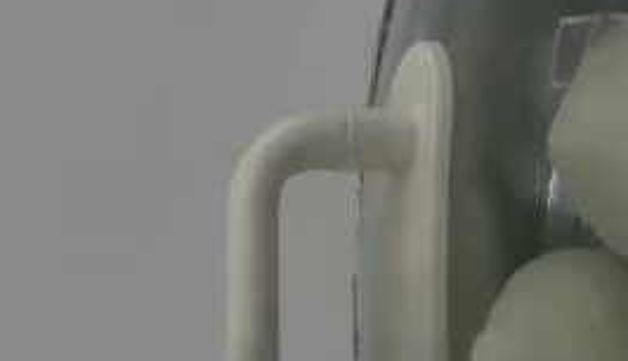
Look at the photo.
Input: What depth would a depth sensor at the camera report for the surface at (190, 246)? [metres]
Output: The surface at (190, 246) sits about 0.504 m away.
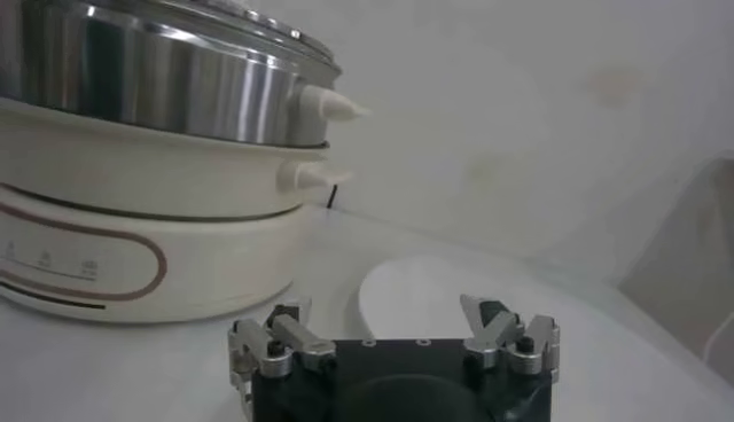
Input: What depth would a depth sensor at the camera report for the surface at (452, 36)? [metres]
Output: The surface at (452, 36) sits about 0.631 m away.
